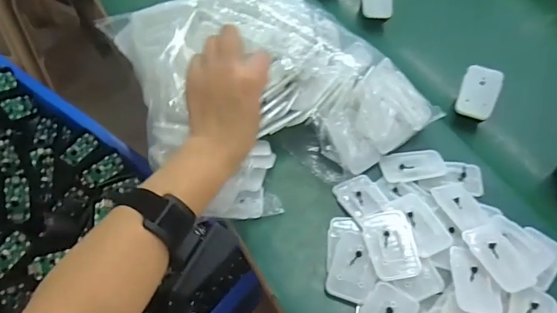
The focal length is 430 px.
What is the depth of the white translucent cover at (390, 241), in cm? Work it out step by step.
Opposite edges: (381, 212), (400, 279)
Actual size ≈ 7.0 cm
Size in the image = √((400 − 381)² + (279 − 212)²) = 70 px
Depth = focal length × actual size / size in the image = 430 × 7.0 / 70 = 43.0 cm
